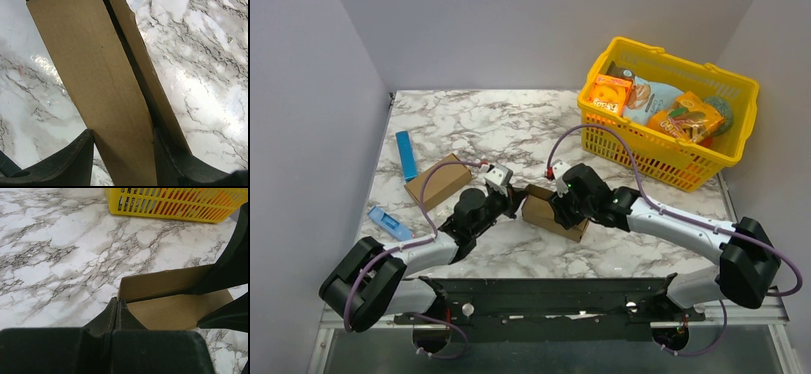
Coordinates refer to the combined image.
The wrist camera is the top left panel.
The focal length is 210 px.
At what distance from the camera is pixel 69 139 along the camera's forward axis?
249 millimetres

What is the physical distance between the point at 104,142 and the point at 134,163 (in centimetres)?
2.6

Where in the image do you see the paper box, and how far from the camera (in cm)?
(105, 82), 14.4 cm

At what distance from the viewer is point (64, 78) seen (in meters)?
0.146

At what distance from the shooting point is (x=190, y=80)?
23.0 centimetres

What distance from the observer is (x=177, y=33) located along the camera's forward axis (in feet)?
0.741

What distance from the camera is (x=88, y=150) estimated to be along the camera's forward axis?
120 millimetres

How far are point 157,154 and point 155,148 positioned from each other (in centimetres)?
1.3

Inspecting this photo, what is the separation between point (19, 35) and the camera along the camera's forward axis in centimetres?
24.1

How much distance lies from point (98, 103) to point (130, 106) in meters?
0.021

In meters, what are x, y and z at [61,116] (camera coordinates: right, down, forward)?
(-0.072, 0.027, 0.247)

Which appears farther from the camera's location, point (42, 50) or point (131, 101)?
point (42, 50)

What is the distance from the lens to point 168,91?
9.17 inches

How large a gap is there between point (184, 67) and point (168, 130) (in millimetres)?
107

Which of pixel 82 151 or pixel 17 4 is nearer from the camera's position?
pixel 82 151

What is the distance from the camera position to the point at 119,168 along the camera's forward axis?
0.149 meters

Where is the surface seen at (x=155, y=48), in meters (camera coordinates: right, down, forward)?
(0.034, -0.047, 0.230)

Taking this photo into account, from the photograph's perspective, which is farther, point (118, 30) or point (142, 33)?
point (142, 33)
